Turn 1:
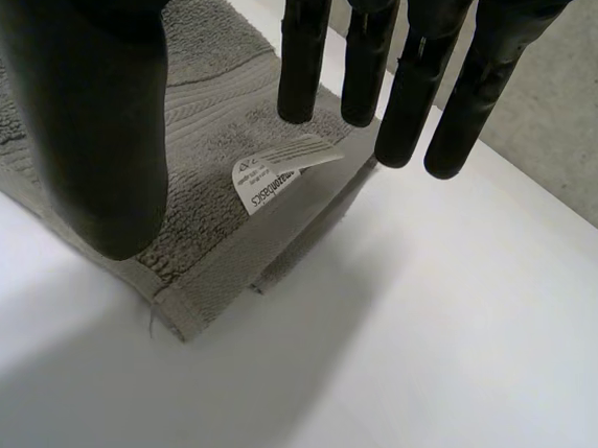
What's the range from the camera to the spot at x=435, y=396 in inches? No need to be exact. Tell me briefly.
Around 7 inches.
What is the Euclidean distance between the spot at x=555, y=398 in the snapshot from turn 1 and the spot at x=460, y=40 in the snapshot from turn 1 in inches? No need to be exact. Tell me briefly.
20 inches or so.
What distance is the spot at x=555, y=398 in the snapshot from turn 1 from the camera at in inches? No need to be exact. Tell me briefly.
8 inches.
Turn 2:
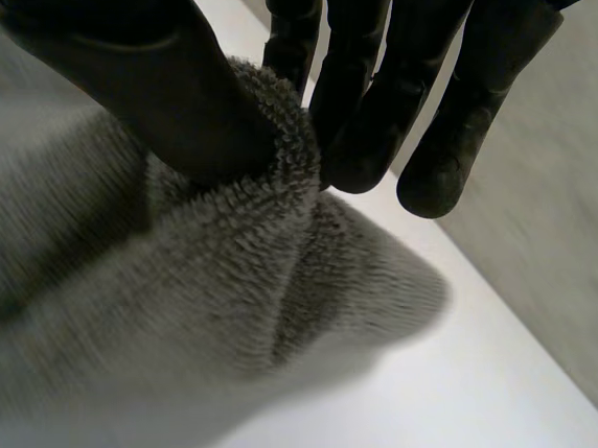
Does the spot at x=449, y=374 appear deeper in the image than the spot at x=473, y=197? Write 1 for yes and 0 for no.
0
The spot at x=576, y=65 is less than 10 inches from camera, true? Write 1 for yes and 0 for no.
0
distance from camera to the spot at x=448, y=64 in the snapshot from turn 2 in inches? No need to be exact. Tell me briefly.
The camera is 23 inches from the spot at x=448, y=64 in the snapshot from turn 2.
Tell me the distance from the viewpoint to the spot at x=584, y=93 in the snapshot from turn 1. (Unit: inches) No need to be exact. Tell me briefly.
Depth: 20 inches.
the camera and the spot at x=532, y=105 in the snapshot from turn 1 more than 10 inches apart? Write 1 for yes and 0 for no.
1
